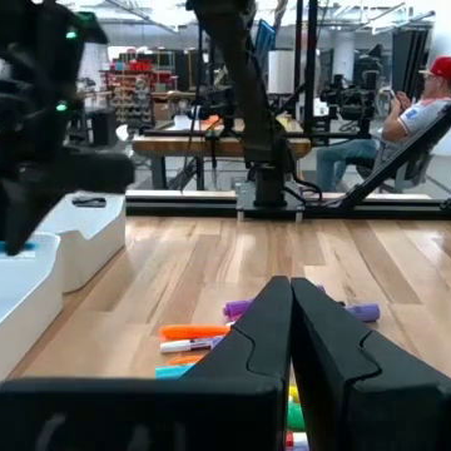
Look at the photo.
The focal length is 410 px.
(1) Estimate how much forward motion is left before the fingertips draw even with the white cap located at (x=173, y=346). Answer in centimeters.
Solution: 23.3 cm.
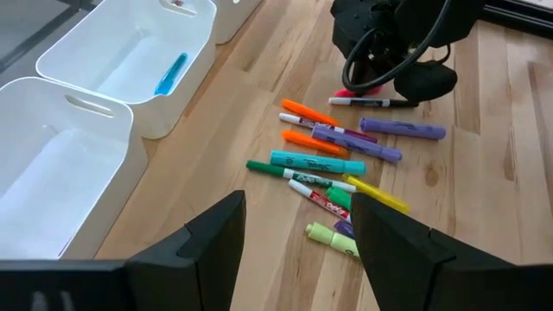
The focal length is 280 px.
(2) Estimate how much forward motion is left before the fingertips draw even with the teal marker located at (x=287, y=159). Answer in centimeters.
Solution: 23.0 cm.
